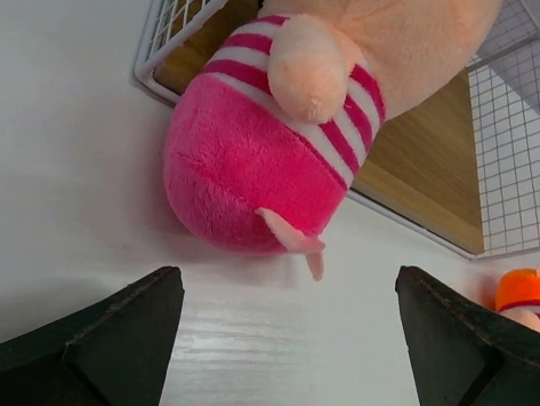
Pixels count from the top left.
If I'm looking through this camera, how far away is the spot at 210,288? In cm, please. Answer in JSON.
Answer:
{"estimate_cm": 19.2}
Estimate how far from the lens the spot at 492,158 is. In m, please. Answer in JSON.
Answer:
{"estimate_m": 0.436}
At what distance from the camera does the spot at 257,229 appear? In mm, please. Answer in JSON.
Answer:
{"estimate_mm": 151}
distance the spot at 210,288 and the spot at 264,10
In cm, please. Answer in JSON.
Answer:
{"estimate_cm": 11.3}
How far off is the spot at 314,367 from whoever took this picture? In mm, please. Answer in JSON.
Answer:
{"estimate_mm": 217}
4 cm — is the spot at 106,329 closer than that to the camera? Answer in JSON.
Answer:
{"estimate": false}
